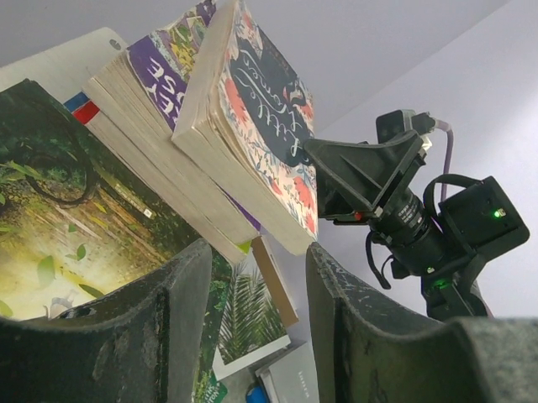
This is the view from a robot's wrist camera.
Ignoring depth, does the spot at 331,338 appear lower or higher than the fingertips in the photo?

lower

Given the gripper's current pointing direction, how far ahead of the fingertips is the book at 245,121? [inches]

3.9

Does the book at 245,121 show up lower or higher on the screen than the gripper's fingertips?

higher

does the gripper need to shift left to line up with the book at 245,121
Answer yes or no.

yes

